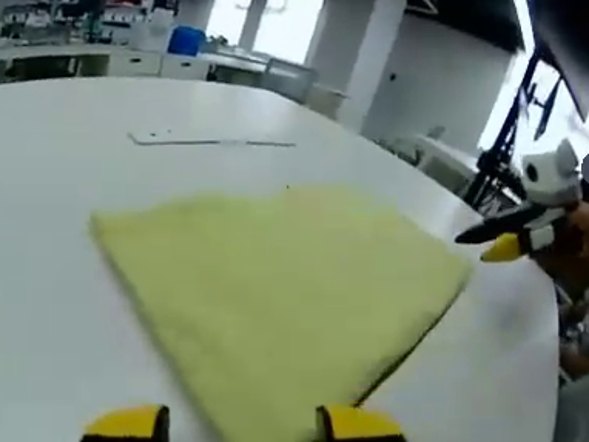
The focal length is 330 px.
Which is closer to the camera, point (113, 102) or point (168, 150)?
point (168, 150)

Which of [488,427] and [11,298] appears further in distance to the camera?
[488,427]

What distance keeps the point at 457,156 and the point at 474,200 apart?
155.6 centimetres

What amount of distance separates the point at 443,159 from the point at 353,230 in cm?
206.0

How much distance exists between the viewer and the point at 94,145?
354 mm

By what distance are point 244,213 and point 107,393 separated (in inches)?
8.39

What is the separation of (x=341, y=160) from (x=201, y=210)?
395 mm

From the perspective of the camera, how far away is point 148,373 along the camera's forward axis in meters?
0.140

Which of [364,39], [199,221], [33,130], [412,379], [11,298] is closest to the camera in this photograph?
[11,298]

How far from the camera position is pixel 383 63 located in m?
4.349

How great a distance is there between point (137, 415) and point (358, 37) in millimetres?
4758

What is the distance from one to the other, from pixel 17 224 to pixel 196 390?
0.649ft

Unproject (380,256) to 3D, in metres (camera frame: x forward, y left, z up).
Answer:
(0.335, -0.091, -0.035)

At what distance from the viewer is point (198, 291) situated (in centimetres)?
20.2

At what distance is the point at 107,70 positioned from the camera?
1.828 metres

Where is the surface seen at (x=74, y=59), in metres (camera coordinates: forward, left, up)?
(2.345, 1.989, 1.696)

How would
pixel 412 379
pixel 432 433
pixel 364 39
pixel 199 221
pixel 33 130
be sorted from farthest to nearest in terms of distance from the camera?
pixel 364 39 → pixel 33 130 → pixel 199 221 → pixel 412 379 → pixel 432 433

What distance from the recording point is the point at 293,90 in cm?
275.9

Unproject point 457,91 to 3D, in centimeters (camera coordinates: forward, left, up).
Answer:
(420.3, -249.3, 201.0)

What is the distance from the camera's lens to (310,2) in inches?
196.11

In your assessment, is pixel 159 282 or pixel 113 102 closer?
pixel 159 282

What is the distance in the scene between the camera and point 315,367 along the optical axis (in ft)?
0.601

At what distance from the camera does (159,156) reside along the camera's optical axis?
37.6 cm
